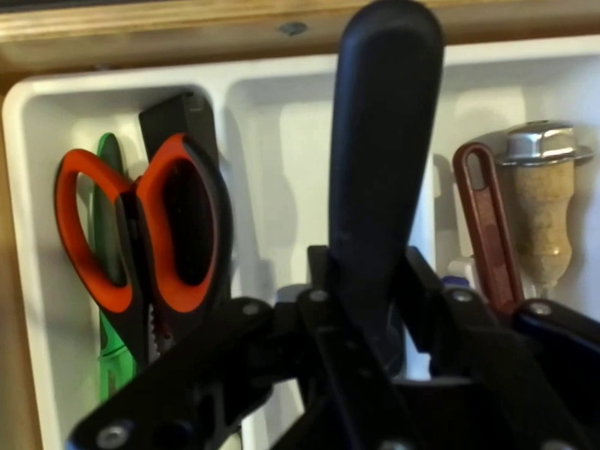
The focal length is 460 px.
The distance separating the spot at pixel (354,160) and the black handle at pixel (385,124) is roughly 14 mm.
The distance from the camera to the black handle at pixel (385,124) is 125 mm.
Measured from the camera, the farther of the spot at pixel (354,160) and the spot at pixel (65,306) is the spot at pixel (65,306).
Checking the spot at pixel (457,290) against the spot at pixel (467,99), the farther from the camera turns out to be the spot at pixel (467,99).
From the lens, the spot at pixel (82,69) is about 200 mm away.
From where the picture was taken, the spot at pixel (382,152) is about 130 mm away.
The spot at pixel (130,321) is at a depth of 222 mm.
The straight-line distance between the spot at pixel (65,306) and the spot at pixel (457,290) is 189 mm.
